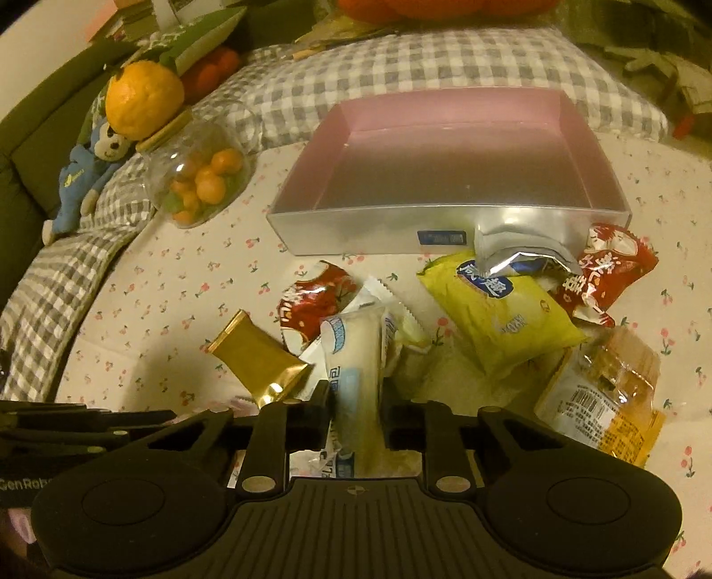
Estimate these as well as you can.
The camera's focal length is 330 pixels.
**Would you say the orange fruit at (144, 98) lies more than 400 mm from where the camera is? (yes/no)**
No

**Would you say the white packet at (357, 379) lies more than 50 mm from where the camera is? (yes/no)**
Yes

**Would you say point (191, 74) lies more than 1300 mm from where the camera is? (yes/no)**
No

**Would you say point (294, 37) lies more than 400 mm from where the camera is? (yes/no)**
Yes

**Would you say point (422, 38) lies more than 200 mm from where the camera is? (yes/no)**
Yes

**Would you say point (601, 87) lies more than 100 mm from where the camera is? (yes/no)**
Yes

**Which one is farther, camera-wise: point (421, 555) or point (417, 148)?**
point (417, 148)

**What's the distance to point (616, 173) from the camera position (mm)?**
214

